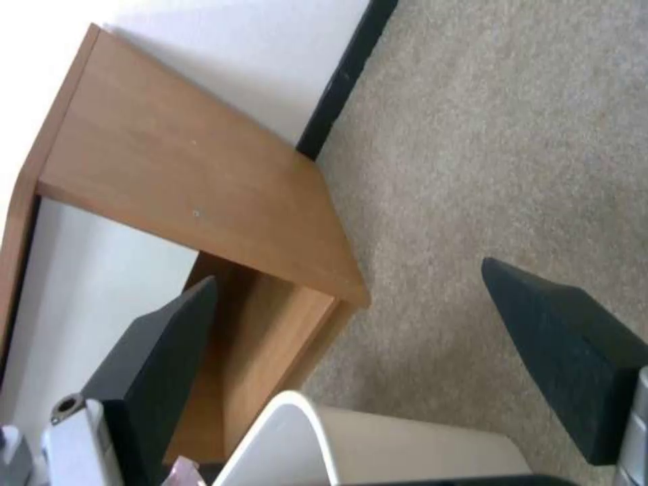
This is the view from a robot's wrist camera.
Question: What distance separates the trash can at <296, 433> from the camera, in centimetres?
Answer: roughly 23.4 centimetres

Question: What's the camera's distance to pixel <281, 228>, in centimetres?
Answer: roughly 50.1 centimetres

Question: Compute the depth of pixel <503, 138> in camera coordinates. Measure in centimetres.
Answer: roughly 42.8 centimetres

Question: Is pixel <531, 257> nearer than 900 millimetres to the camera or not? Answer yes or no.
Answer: yes

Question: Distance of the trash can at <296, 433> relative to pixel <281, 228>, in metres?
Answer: roughly 0.296 metres

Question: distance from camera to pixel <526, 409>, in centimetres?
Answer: roughly 35.1 centimetres

